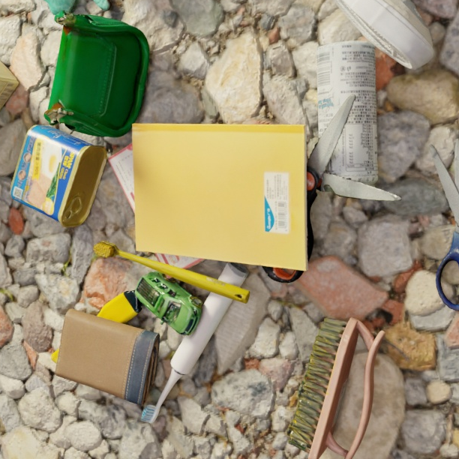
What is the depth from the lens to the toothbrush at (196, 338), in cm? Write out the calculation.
Edge pixels: (241, 265), (145, 421)
Real span parallel to the image plane ~ 20.7 cm
Span in the image = sqrt((241 - 145)**2 + (421 - 265)**2) = 183 px
Focal length ~ 690 px
Depth = focal length * real span / span in the image = 690 * 20.7 / 183 = 78.0 cm
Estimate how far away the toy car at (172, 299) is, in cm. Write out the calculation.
Edge pixels: (140, 279), (197, 323)
Real span parallel to the image plane ~ 8.1 cm
Span in the image = sqrt((197 - 140)**2 + (323 - 279)**2) = 72 px
Depth = focal length * real span / span in the image = 690 * 8.1 / 72 = 77.6 cm
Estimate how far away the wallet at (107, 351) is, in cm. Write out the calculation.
Edge pixels: (59, 343), (156, 371)
Real span parallel to the image plane ~ 11.7 cm
Span in the image = sqrt((156 - 59)**2 + (371 - 343)**2) = 101 px
Depth = focal length * real span / span in the image = 690 * 11.7 / 101 = 79.9 cm
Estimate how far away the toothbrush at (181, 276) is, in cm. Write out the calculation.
Edge pixels: (94, 245), (249, 295)
Real span parallel to the image plane ~ 17.9 cm
Span in the image = sqrt((249 - 94)**2 + (295 - 245)**2) = 163 px
Depth = focal length * real span / span in the image = 690 * 17.9 / 163 = 75.8 cm
